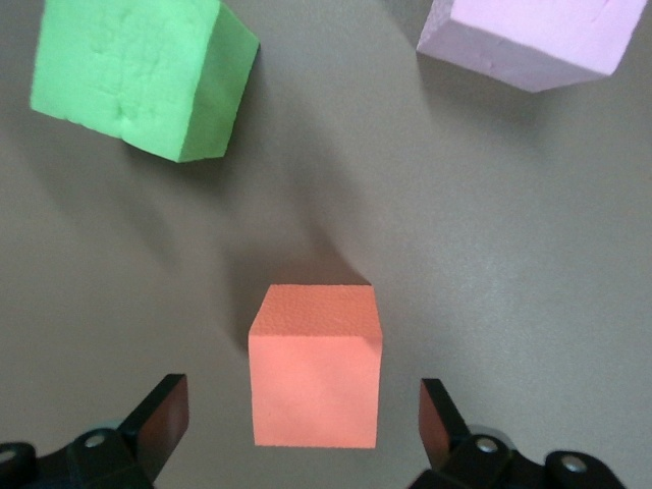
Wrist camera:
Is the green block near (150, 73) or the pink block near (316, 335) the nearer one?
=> The green block, by the look of it.
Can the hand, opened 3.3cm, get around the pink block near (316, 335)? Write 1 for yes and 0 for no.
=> 0
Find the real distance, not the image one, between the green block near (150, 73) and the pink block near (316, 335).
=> I get 12.2cm.
